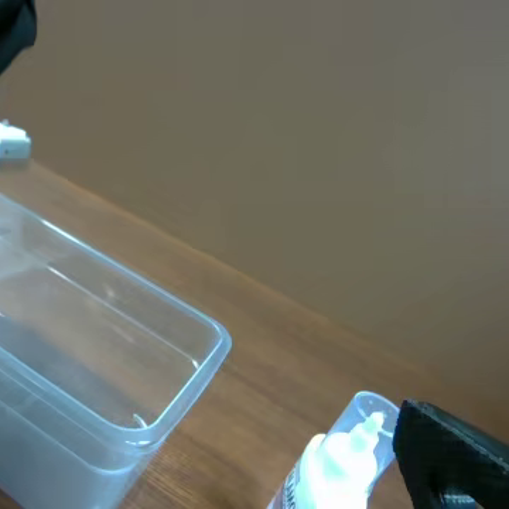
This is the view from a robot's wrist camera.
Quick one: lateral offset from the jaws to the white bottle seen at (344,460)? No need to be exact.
3 in right.

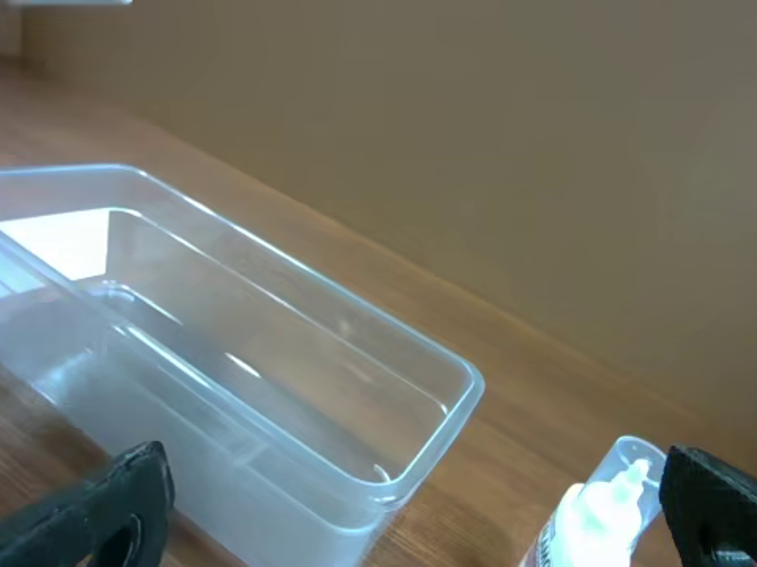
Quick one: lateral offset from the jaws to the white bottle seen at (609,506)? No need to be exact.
3 in right.

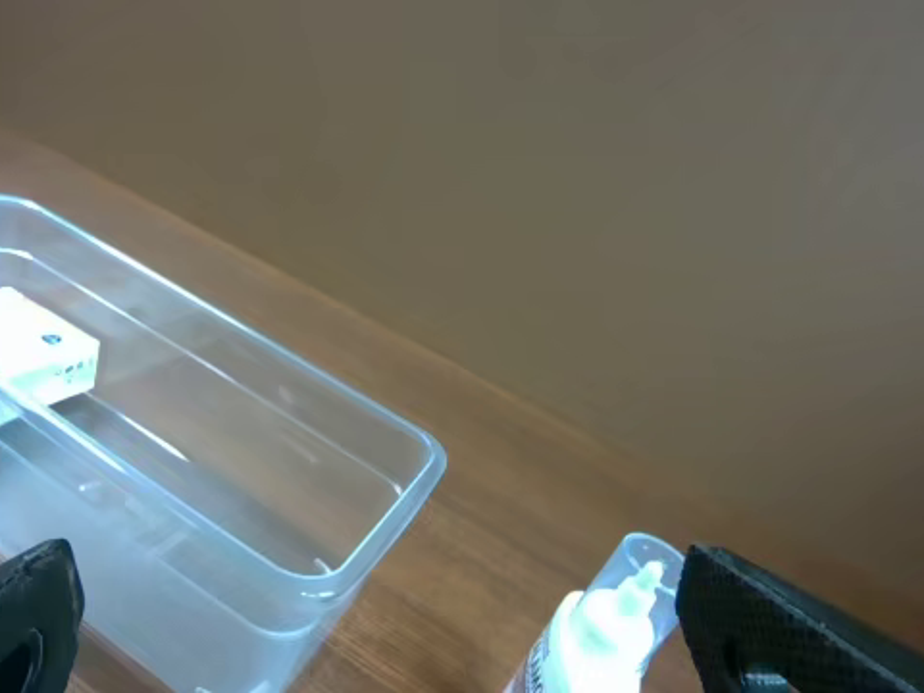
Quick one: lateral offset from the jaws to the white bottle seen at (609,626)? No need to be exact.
3 in right.

